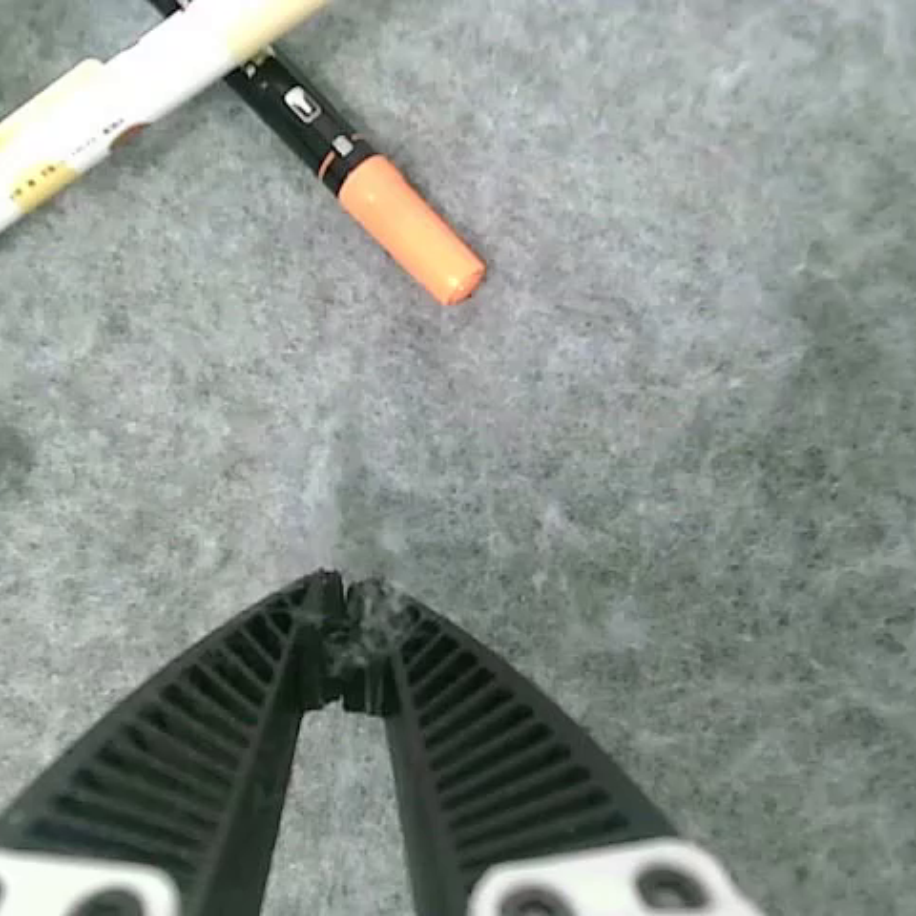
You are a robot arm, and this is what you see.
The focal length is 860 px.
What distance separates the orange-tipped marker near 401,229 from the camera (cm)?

approximately 14.1 centimeters

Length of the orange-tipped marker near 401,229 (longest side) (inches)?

approximately 1.1 inches

